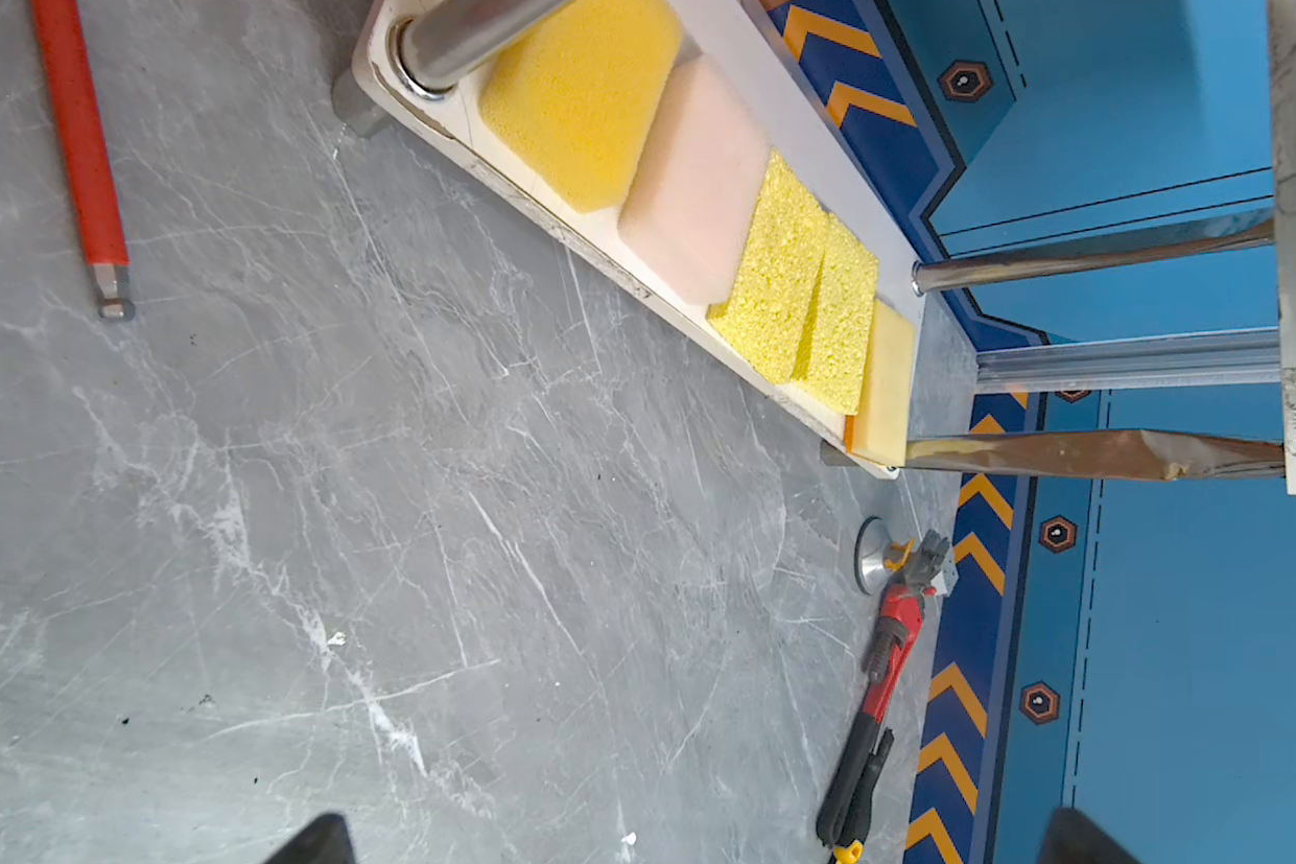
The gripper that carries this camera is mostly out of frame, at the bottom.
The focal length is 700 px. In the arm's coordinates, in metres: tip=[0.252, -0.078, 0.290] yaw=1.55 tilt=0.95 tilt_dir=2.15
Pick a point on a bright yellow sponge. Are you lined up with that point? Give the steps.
Bright yellow sponge: pixel (574, 87)
Where the gripper would land, going straight down: (147, 599)
Offset right in the picture ≈ 0.132 m
Offset up in the picture ≈ 0.207 m
Picture right, in the arm's axes = (cos(yaw), sin(yaw)) = (cos(1.55), sin(1.55)) = (0.021, 1.000)
Picture up, in the arm's axes = (-sin(yaw), cos(yaw)) = (-1.000, 0.021)
Move = offset right × picture right + offset up × picture up = 0.132 × (0.021, 1.000) + 0.207 × (-1.000, 0.021) = (-0.204, 0.136) m
Target = tip + move = (0.252, -0.078) + (-0.204, 0.136) = (0.048, 0.058) m
Length of the move = √((-0.204)² + 0.136²) = 0.245 m
Lined up (within 0.02 m)? 0.245 ≥ 0.02, so no
